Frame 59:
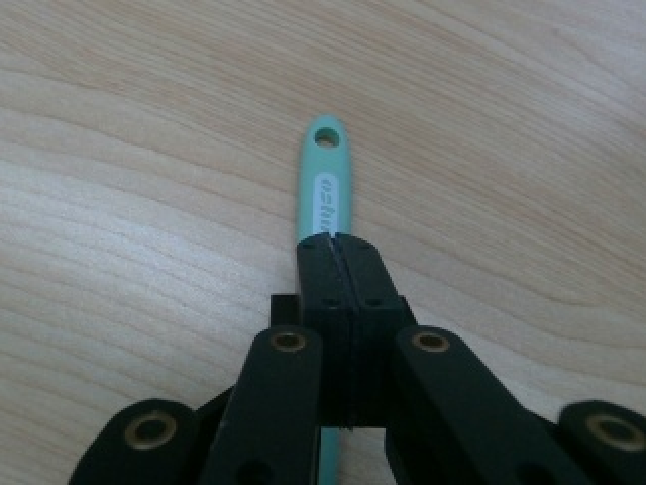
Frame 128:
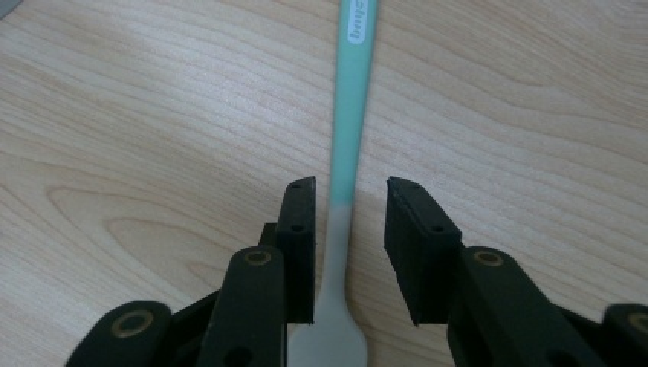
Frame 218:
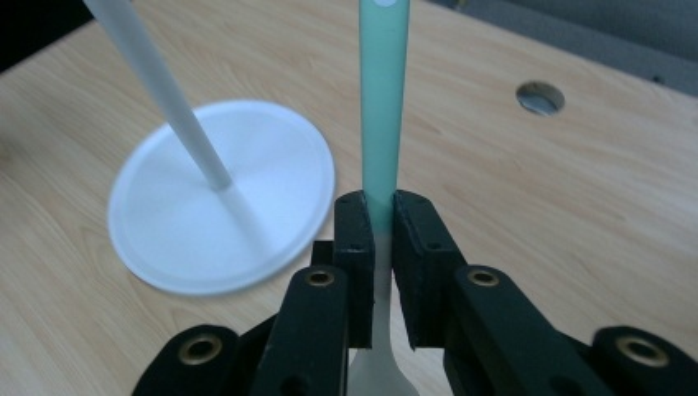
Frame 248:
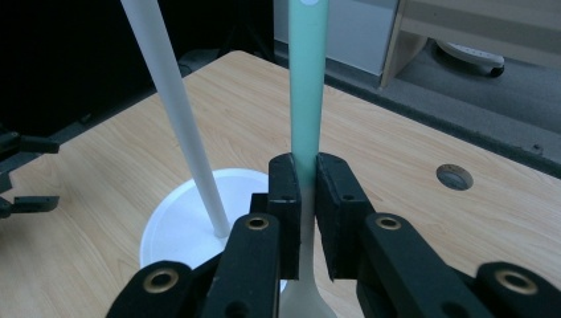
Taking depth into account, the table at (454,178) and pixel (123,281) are 46.2 cm apart.
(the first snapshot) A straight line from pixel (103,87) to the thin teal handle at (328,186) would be 7.7 cm long.
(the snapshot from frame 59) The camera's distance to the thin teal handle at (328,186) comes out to 12.5 cm.
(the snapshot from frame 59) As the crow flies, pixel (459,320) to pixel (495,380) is 6.3 cm.
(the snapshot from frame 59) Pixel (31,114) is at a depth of 12.6 cm.
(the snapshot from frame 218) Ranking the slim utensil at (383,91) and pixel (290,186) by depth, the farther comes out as pixel (290,186).
